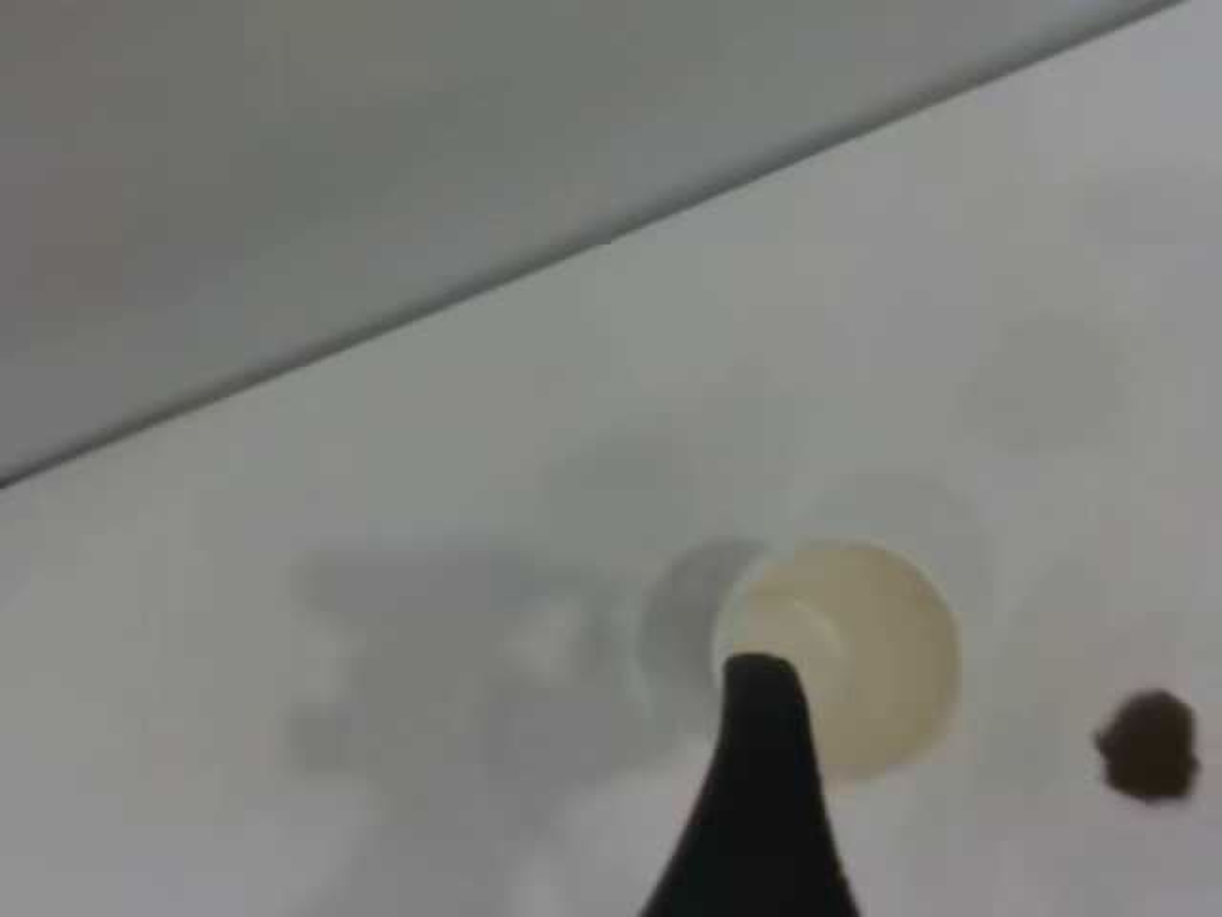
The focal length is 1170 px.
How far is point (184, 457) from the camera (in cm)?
52.5
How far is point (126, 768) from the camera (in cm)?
50.3
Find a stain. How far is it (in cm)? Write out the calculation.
Pixel: (1152, 765)
Edges: (1142, 691), (1151, 803)
Size in the image = √((1151 − 1142)² + (803 − 691)²) = 112 px
Real size ≈ 4.9 cm
Distance = focal length × real size / size in the image = 1170 × 4.9 / 112 = 51.2 cm
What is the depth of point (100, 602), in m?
0.51
